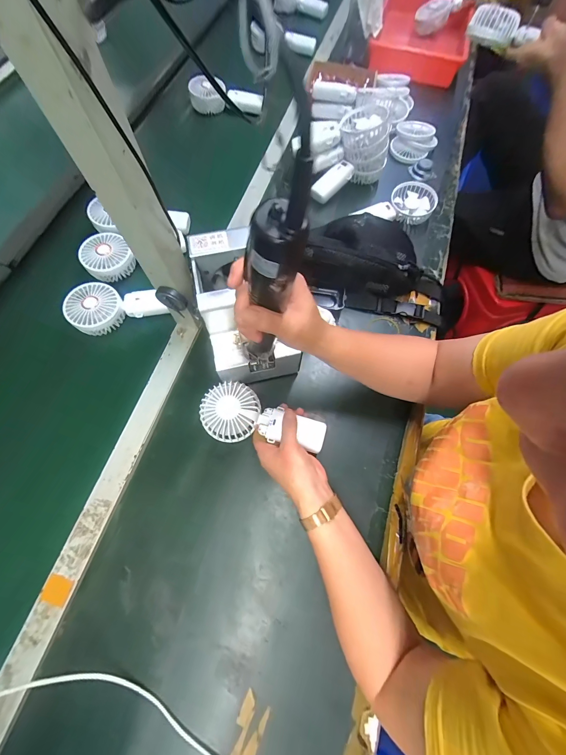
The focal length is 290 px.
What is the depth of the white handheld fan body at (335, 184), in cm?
60.2
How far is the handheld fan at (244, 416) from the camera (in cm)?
42.1
